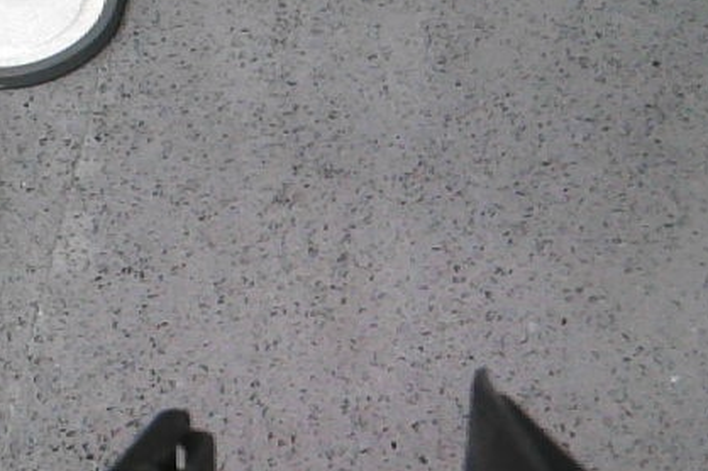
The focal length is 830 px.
To group a napkin with the cutting board at (x=39, y=2), which side of the photo, right or left, should it be placed on?
left

If the robot kept only the left half of the image, would the part of the cutting board at (x=39, y=2) still be visible?
yes

